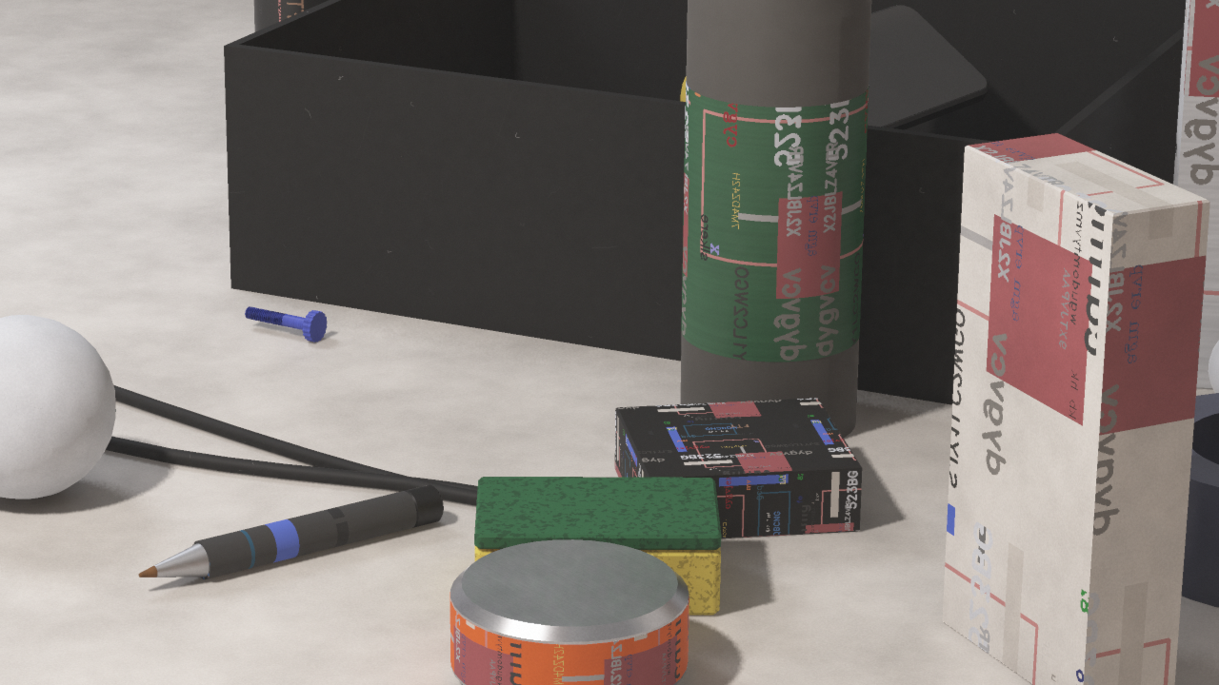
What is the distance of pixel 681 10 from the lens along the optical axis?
1774 mm

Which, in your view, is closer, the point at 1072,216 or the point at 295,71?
the point at 1072,216

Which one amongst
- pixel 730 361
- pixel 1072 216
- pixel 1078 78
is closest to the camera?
pixel 1072 216

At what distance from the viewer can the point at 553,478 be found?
1275mm

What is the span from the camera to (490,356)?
4.931 feet

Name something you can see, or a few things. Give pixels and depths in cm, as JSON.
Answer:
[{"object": "ball", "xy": [49, 406], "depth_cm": 129.7}]

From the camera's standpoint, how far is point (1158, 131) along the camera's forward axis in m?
1.568

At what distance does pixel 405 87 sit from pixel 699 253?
203mm

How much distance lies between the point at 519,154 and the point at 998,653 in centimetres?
40.6

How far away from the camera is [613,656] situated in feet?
3.750

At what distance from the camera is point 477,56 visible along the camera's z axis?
5.867 feet

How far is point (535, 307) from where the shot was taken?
1523mm

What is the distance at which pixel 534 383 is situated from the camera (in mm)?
1469

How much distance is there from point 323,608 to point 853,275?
288 millimetres

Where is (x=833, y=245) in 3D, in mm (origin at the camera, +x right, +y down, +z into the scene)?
(93, -40, 1373)

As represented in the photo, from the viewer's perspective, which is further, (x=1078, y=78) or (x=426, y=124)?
(x=1078, y=78)

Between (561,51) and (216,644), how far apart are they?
0.673 meters

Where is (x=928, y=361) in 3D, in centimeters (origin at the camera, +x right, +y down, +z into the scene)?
(13.9, 0.8, 144.8)
